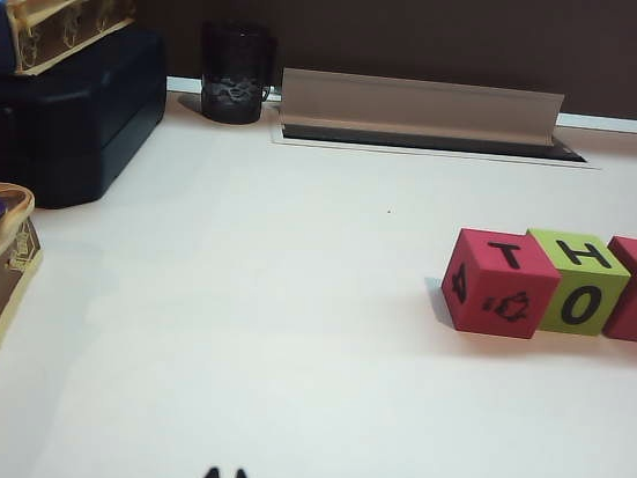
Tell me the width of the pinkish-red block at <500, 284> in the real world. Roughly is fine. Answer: 0.07 meters
